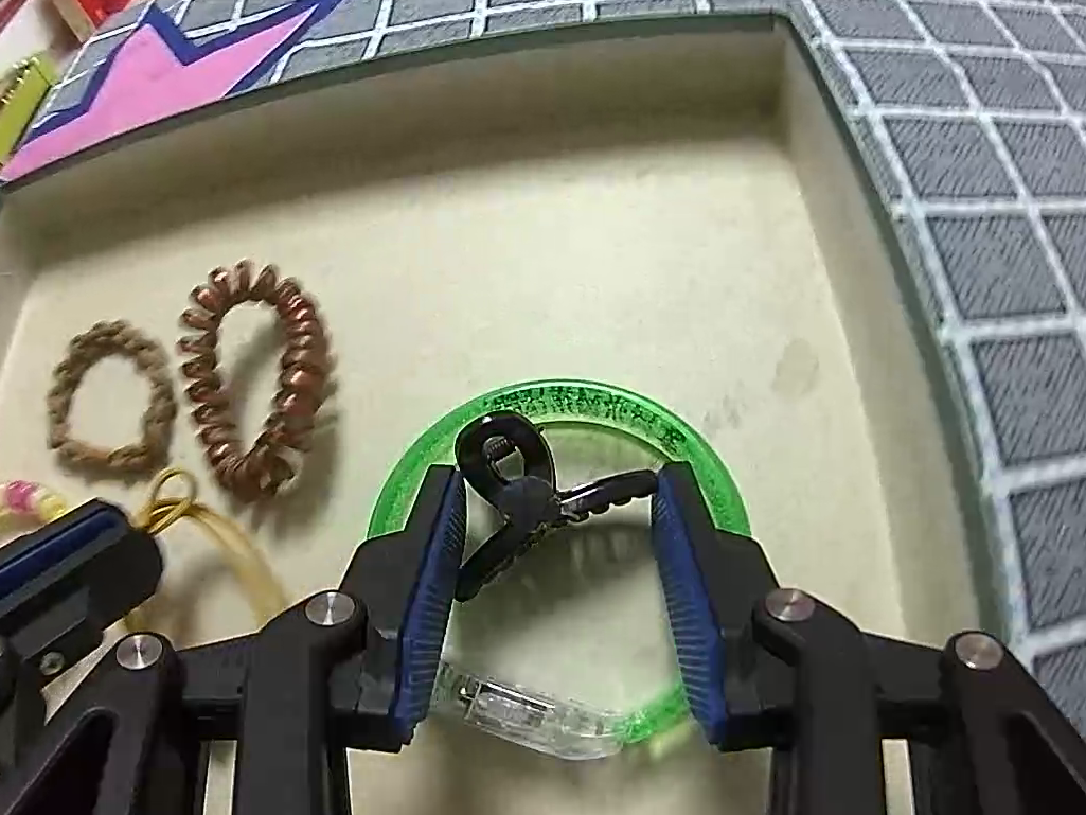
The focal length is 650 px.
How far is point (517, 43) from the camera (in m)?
0.165
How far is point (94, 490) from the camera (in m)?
0.148
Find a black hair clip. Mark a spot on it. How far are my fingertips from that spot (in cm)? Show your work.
Where the fingertips would meet: at (560, 502), depth ≈ 12.9 cm
Black hair clip: at (533, 509), depth ≈ 11.4 cm
Forward = object depth - fingertip depth = 11.4 - 12.9 = -1.5 cm
Right of the fingertips ≈ -0.5 cm
Down from the fingertips ≈ -0.3 cm
Total distance = √(forward² + right² + down²) = √((-1.5)² + (-0.5)² + (-0.3)²) = 1.6 cm
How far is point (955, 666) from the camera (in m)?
0.063
